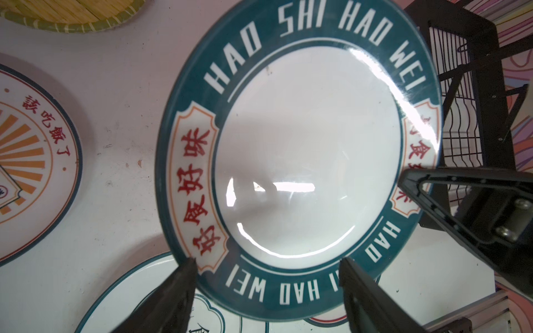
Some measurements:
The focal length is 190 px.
- The lettered plate seen at (x=130, y=289) should sit in the middle of the final image. Trimming is not allowed, only adding canvas: which side, left or right?
Options: left | right
- left
- The lettered plate seen at (x=130, y=289) gets reached by a sideways scan starting at the image centre if the scan goes which way, left or right?
Options: right | left
- left
